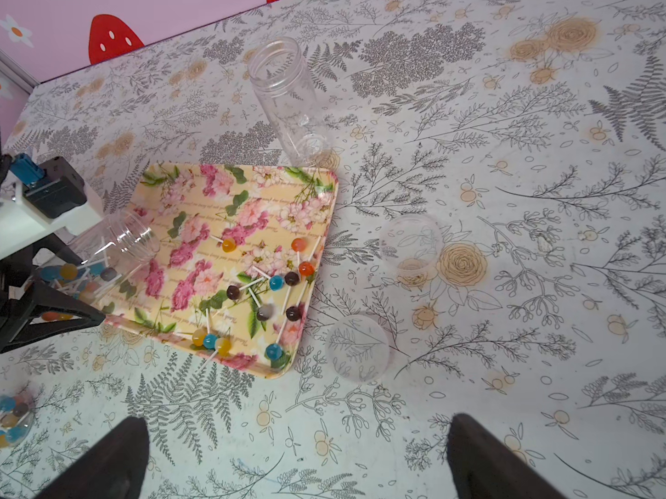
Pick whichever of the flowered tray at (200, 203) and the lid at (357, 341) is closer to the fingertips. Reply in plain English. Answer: That's the lid.
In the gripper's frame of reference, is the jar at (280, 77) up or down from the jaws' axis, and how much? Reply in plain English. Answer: The TCP, moving up or down in gripper coordinates to center on the jar at (280, 77), needs to go 101 millimetres up.
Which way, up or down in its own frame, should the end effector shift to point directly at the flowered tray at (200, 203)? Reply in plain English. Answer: You'd move down.
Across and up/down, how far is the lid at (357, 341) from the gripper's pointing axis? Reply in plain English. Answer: You'd move 55 millimetres to the right and 99 millimetres down.
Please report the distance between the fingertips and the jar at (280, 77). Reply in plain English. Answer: roughly 267 millimetres
